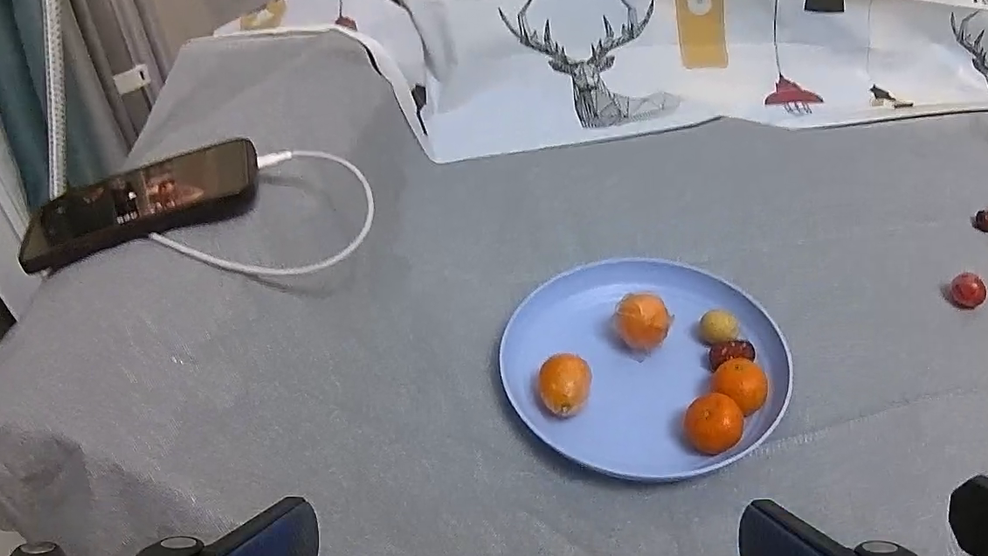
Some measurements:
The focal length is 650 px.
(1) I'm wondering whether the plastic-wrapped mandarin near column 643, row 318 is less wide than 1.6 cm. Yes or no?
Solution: no
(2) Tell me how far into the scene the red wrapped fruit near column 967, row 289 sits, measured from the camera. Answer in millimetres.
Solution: It's roughly 454 mm from the lens.
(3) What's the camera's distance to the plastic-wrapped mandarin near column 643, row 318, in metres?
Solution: It's roughly 0.434 m from the lens.
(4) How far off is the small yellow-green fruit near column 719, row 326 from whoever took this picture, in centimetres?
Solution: Looks like 44.3 cm.
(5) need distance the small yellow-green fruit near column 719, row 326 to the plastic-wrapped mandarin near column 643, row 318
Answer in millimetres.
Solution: Looks like 58 mm.
